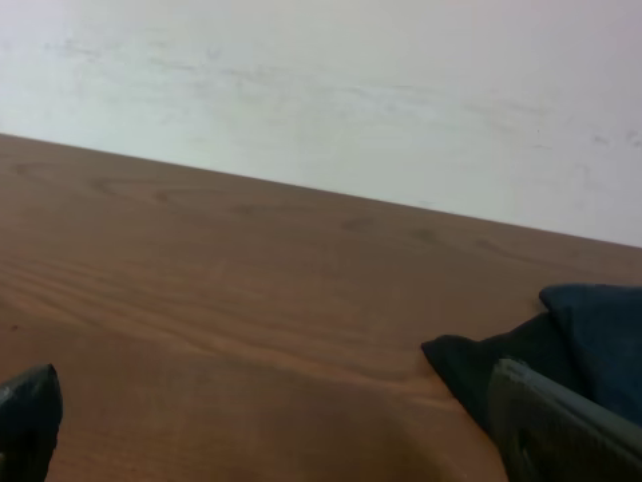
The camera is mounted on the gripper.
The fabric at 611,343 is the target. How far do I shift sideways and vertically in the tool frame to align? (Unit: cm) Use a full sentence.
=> To line the gripper up with the fabric at 611,343 in its own frame, it should move 27.6 cm right and 15.0 cm down.
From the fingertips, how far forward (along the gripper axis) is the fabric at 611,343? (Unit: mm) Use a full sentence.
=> Depth-wise, along the approach, the fabric at 611,343 lies in front of the fingers by 213 mm.
